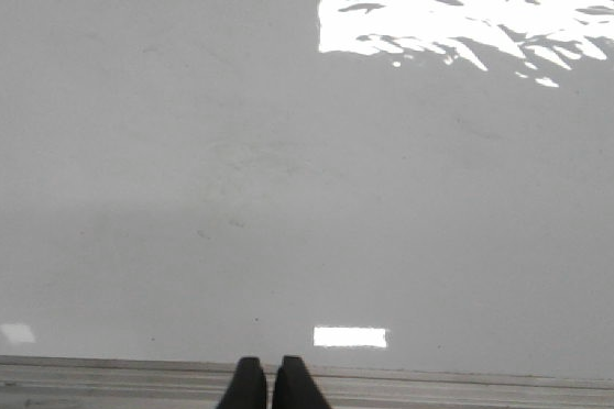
The ledge at (83, 389) lies to the gripper's left.
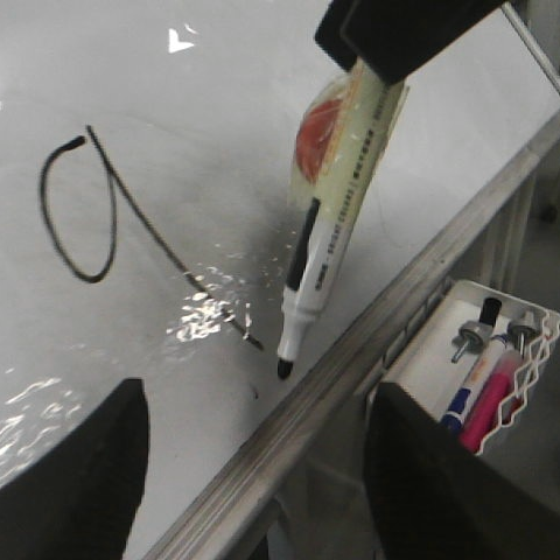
The white tray at (492, 351) lies to the gripper's right.
